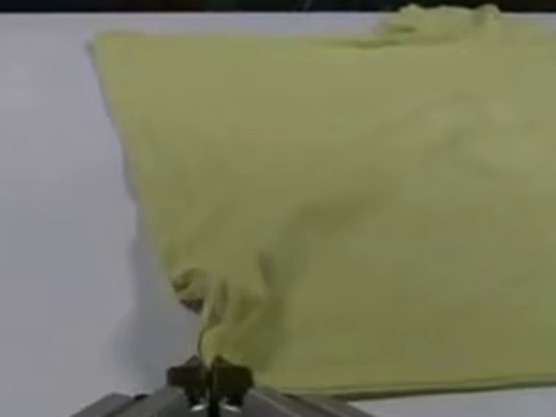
<question>How much depth separates pixel (141, 207) from pixel (272, 142)? (in centimetres) Tell me briefly.</question>
<answer>Approximately 8.1 cm.</answer>
<question>Estimate the camera's range to pixel (231, 224). (in centimetres) Tell me briefly.</question>
<answer>Roughly 31.3 cm from the viewpoint.</answer>
<question>State how much farther from the camera pixel (36, 200) is than pixel (209, 277). (in centimetres) Tell me briefly.</question>
<answer>Approximately 4.8 cm.</answer>
<question>Which is at a greater distance from the camera, pixel (390, 242) or pixel (270, 316)? Tell me briefly.</question>
<answer>The more distant is pixel (390, 242).</answer>
<question>Please estimate how far pixel (390, 242) lies from pixel (272, 142). (in centimetres) Tell me briefly.</question>
<answer>The distance is about 11.4 cm.</answer>
<question>Report the point-to-point distance between pixel (141, 207) and pixel (36, 200). (in centimetres) Tell me briefly.</question>
<answer>About 5.8 cm apart.</answer>
